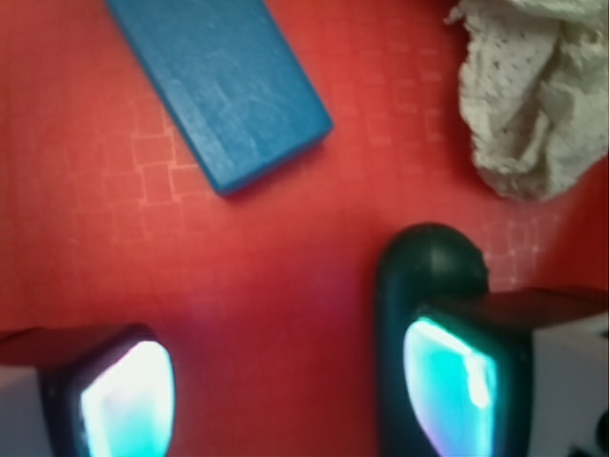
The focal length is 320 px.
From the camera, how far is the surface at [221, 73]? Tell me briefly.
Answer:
The surface at [221, 73] sits 6.3 centimetres from the camera.
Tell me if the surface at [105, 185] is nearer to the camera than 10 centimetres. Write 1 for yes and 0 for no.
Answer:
1
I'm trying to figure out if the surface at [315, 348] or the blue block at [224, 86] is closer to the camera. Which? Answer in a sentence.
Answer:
Between the blue block at [224, 86] and the surface at [315, 348], the nearer to the camera turns out to be the blue block at [224, 86].
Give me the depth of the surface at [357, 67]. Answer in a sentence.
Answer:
The surface at [357, 67] appears at a camera distance of 8.1 centimetres.
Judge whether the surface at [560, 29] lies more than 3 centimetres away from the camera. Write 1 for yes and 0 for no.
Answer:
1
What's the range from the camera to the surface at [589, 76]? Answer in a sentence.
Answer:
Measured from the camera, the surface at [589, 76] is 5.9 centimetres away.
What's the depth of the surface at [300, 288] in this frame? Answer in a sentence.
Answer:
The surface at [300, 288] appears at a camera distance of 8.4 centimetres.
